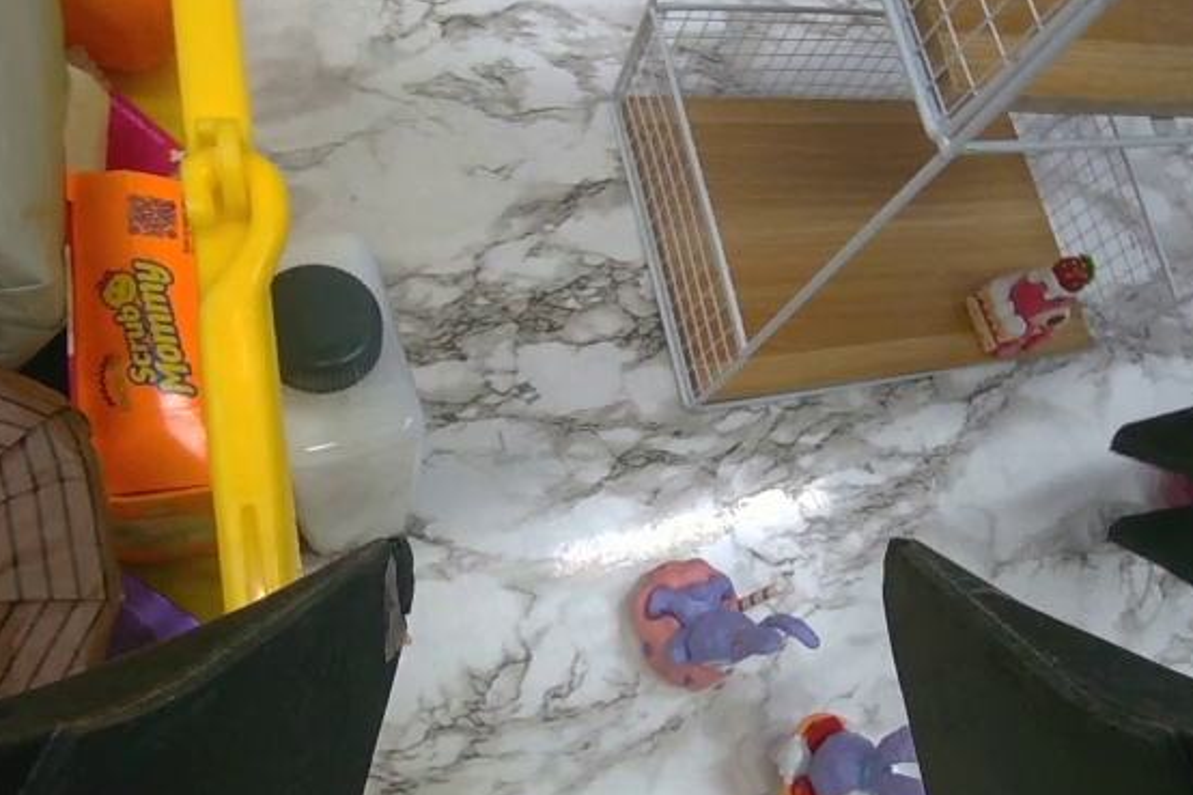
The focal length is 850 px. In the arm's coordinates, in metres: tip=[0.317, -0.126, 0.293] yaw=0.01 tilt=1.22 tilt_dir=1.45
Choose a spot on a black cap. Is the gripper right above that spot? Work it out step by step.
Black cap: at (341, 365)
Going straight down, the gripper lands at: (478, 667)
Gap right in the picture ≈ -0.062 m
Gap up in the picture ≈ 0.071 m
Picture right, in the arm's axes = (cos(yaw), sin(yaw)) = (cos(0.01), sin(0.01)) = (1.000, 0.010)
Picture up, in the arm's axes = (-sin(yaw), cos(yaw)) = (-0.010, 1.000)
Move = gap right × picture right + gap up × picture up = -0.062 × (1.000, 0.010) + 0.071 × (-0.010, 1.000) = (-0.063, 0.070) m
Goal = tip + move = (0.317, -0.126) + (-0.063, 0.070) = (0.254, -0.056) m
Distance to move = √((-0.063)² + 0.070²) = 0.094 m
Lined up (within 0.02 m)? 0.094 ≥ 0.02, so no
